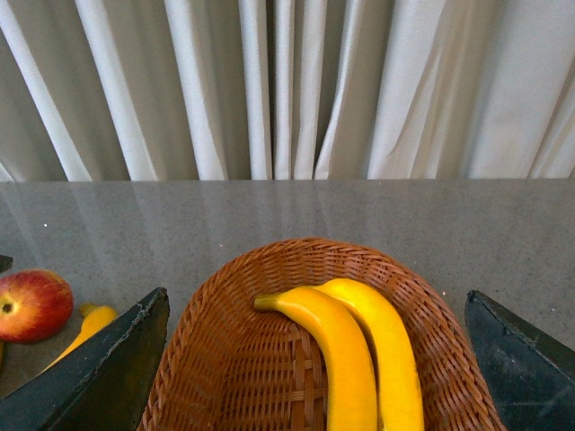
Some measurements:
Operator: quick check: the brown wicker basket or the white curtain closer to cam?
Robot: The brown wicker basket.
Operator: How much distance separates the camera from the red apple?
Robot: 35.2 centimetres.
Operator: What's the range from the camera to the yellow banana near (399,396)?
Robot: 25.5 centimetres.
